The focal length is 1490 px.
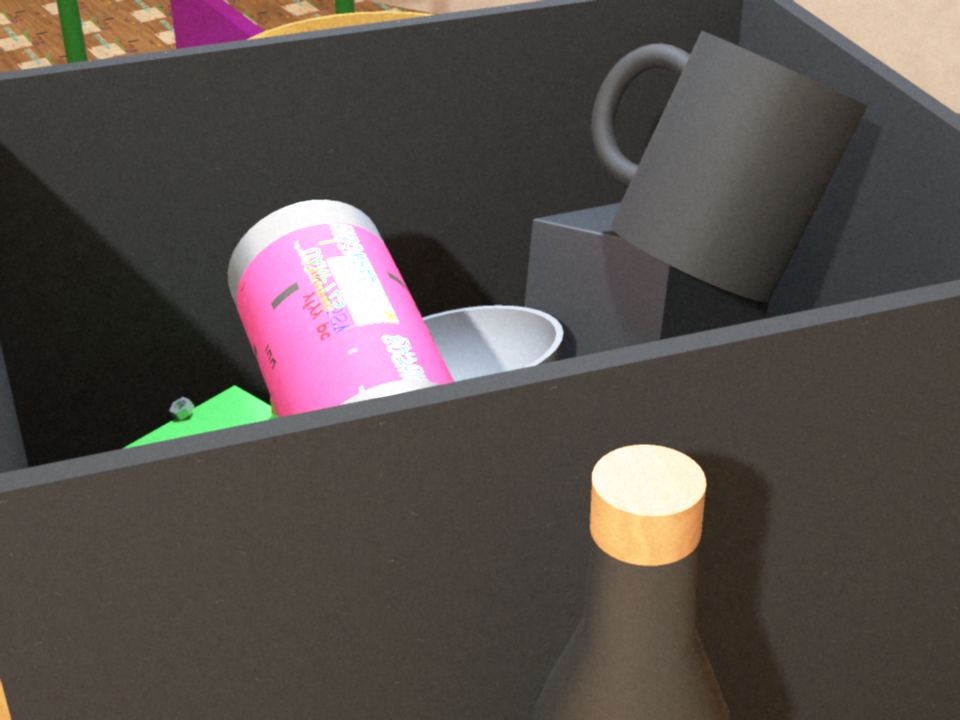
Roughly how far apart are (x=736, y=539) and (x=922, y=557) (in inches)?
3.42

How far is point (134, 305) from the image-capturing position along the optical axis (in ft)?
2.371

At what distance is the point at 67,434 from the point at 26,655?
32.0 cm

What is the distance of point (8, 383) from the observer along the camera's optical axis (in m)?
0.711

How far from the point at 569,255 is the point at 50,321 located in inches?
9.92

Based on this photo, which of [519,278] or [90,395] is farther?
[519,278]

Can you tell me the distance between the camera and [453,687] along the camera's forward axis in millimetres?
511

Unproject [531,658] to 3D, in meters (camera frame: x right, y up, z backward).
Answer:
(0.018, -0.104, -0.516)

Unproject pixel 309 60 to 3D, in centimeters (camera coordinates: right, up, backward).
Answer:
(-7.9, 13.8, -68.5)

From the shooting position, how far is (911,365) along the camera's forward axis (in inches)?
19.70

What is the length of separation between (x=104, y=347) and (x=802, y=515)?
0.368 meters

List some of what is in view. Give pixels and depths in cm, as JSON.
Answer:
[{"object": "mug", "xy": [725, 161], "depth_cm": 56.7}]

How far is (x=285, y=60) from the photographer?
68.1 cm

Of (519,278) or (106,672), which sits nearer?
(106,672)

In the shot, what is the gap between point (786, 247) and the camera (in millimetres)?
586

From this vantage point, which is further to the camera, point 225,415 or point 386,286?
point 225,415

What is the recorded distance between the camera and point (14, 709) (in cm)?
45.2

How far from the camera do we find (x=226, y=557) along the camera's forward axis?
0.447m
